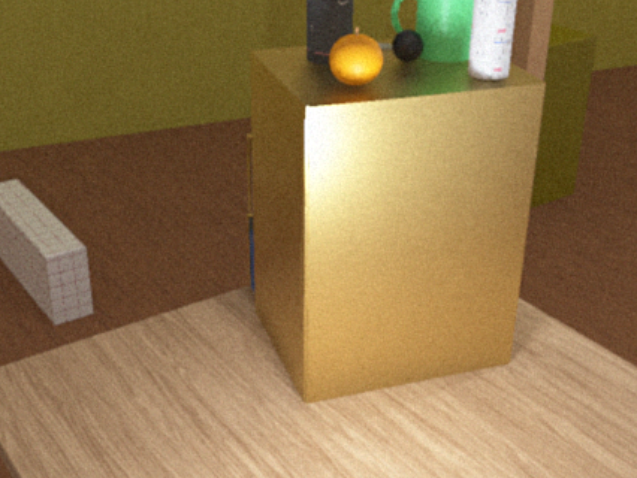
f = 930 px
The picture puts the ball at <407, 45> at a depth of 1.3 meters.
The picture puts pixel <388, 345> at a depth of 1.3 meters.
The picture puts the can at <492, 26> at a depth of 1.2 meters.
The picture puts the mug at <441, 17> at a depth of 1.3 meters.
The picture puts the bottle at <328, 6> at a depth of 1.3 meters.
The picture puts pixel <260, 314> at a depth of 1.5 meters.
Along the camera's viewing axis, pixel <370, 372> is 1.4 meters out.
